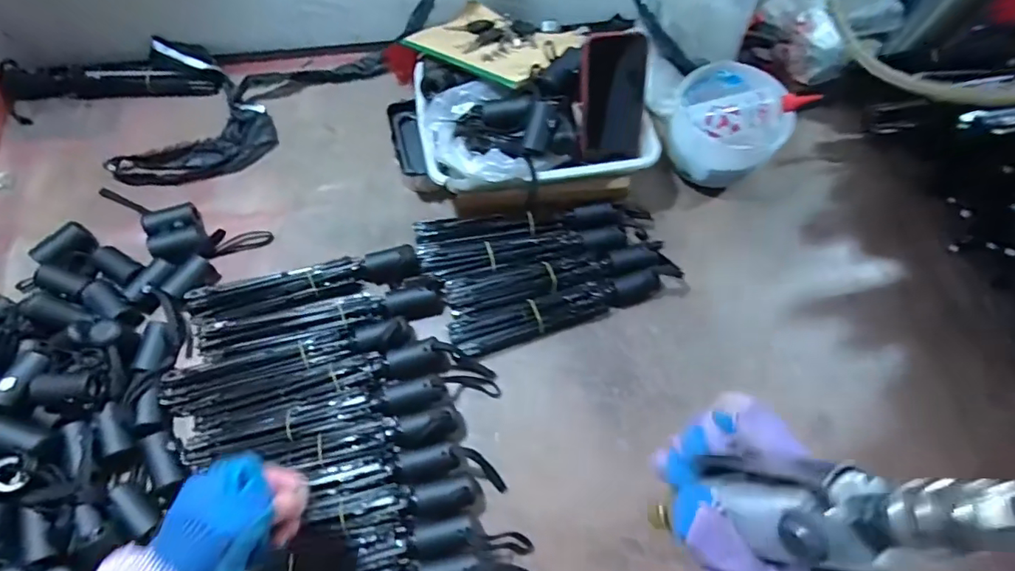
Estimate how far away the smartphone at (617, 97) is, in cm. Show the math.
Edges: (615, 32), (606, 161)
Physical size across the line of sight ≈ 15.8 cm
Apparent size = √((615 − 606)² + (161 − 32)²) = 129 px
Focal length ≈ 510 px
Distance = focal length × physical size ÷ apparent size = 510 × 15.8 ÷ 129 = 62.5 cm
